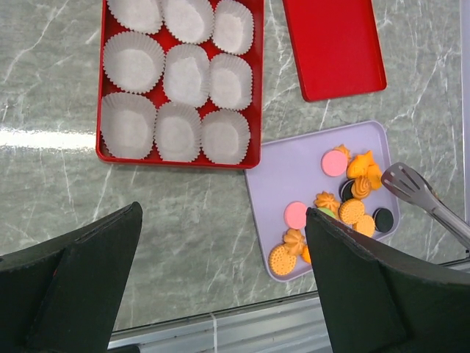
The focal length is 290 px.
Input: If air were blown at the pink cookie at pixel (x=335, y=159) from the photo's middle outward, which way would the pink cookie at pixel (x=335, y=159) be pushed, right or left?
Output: Right.
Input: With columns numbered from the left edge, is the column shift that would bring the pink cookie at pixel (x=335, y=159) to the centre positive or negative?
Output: Negative.
